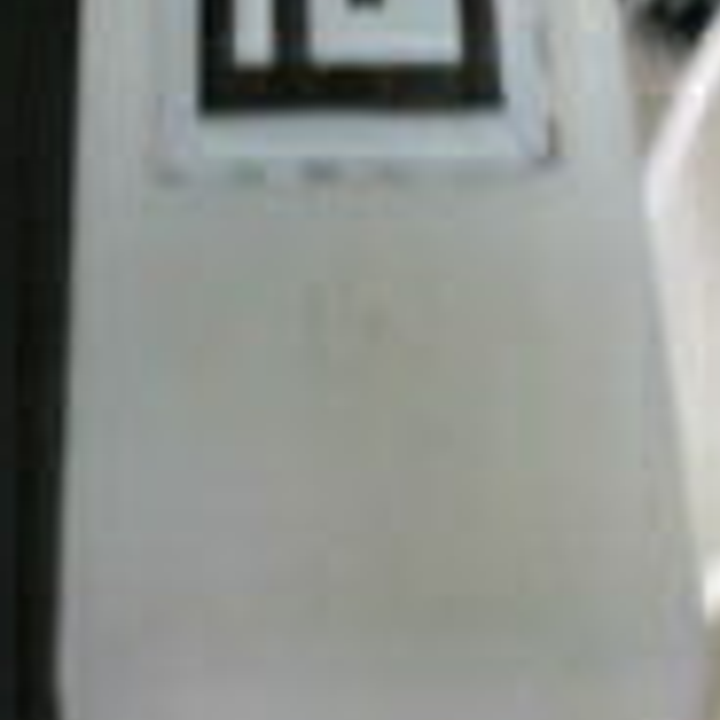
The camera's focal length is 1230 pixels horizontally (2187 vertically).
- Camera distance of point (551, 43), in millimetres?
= 79
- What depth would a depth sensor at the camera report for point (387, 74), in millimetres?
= 77
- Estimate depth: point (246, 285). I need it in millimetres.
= 73
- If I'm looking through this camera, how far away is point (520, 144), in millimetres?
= 77
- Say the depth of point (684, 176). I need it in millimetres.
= 182
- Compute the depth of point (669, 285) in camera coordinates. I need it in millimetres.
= 183
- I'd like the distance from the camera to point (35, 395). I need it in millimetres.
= 180
